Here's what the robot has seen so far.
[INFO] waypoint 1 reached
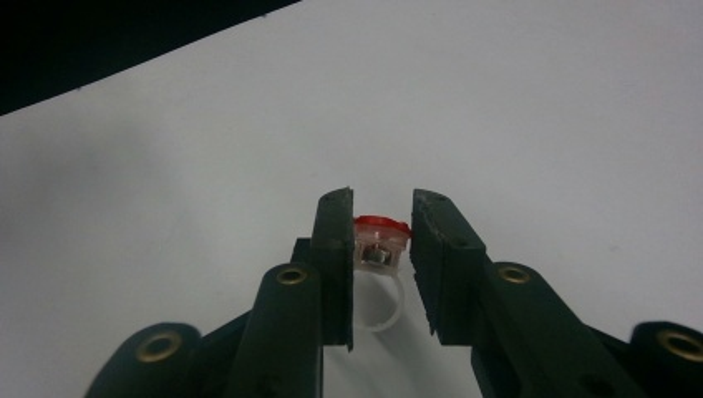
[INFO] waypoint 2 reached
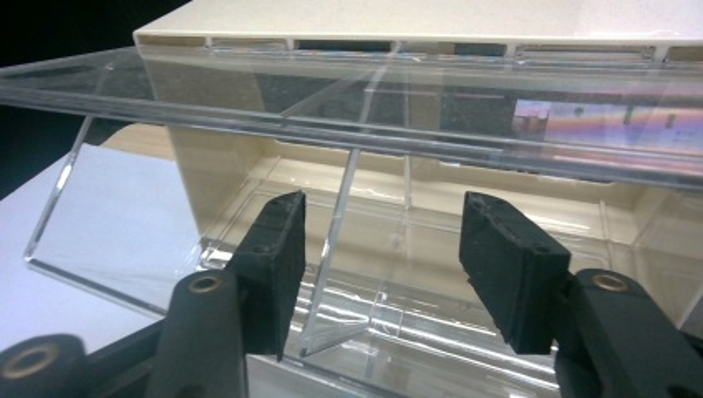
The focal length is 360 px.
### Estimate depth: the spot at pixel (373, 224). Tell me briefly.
Roughly 0.257 m.

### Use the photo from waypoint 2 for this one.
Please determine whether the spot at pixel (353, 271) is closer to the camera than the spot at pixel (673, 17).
no

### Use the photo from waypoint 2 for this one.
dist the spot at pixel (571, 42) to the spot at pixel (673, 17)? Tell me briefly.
About 0.042 m apart.

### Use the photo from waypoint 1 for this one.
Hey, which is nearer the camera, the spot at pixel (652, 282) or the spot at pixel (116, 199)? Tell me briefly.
The spot at pixel (652, 282) is the nearer one.

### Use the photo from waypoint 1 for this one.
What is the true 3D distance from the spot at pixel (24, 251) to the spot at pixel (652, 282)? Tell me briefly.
I'd say 0.243 m.

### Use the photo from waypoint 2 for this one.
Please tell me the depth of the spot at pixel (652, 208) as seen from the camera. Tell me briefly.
Estimated at 0.204 m.

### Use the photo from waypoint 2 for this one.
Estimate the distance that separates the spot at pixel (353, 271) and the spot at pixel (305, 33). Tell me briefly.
Close to 0.144 m.

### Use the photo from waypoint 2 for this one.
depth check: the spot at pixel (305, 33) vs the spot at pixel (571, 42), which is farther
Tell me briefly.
That's the spot at pixel (305, 33).

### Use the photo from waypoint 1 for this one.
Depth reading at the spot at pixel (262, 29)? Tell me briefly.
It's about 0.243 m away.

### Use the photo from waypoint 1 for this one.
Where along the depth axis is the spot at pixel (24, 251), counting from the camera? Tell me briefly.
0.149 m from the camera.

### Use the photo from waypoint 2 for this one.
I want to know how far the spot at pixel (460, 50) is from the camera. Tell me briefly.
0.140 m, roughly.

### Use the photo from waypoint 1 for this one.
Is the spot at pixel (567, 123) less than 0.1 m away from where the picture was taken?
no

